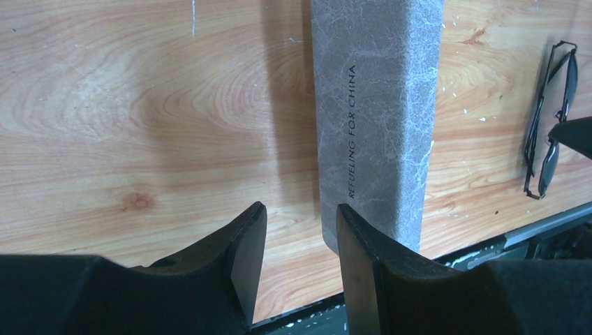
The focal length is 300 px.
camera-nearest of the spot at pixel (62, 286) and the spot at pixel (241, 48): the spot at pixel (62, 286)
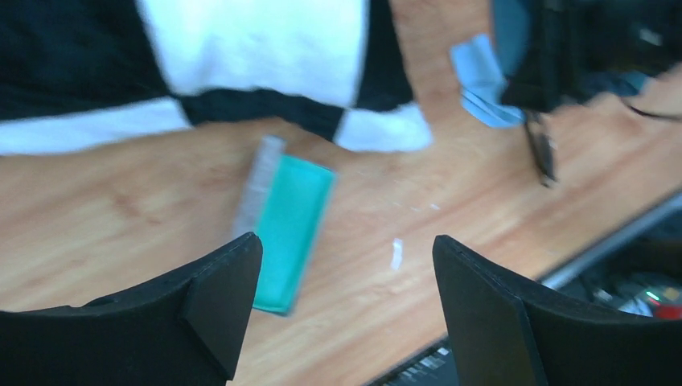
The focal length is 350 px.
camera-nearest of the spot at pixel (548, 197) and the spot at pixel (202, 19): the spot at pixel (202, 19)
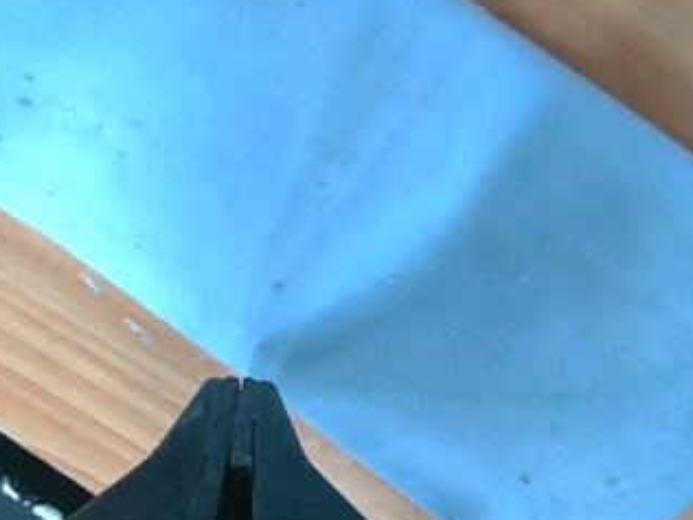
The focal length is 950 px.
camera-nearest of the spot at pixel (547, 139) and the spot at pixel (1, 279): the spot at pixel (547, 139)
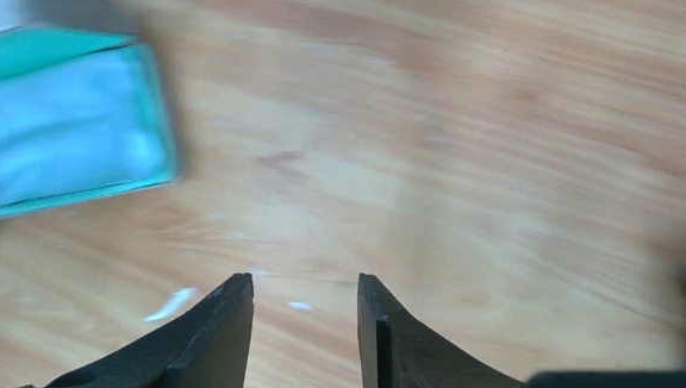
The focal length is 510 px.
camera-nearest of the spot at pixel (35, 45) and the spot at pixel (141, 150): the spot at pixel (35, 45)
